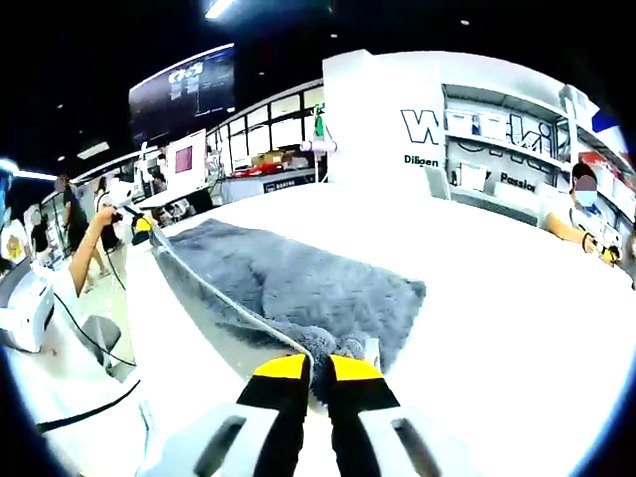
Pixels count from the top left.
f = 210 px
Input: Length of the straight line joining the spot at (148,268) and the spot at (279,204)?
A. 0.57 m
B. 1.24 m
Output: A. 0.57 m
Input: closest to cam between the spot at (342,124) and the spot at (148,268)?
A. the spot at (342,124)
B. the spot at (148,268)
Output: B. the spot at (148,268)
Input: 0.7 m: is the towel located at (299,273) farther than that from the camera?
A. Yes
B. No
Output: B. No
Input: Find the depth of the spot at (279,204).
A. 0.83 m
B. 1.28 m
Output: A. 0.83 m
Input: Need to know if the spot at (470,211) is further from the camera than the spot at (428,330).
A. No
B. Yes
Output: B. Yes
